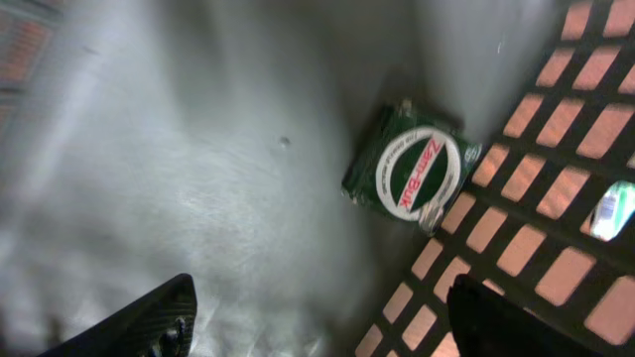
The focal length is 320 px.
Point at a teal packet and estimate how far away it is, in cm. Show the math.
Pixel: (413, 165)
Edges: (384, 213), (439, 120)
Span in the image = √((439 - 384)² + (213 - 120)²) = 108 px
Actual span ≈ 6.2 cm
Depth = focal length · actual span / span in the image = 320 · 6.2 / 108 = 18.4 cm
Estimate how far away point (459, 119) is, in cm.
21.0
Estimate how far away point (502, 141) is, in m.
0.204
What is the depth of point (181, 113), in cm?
16.8
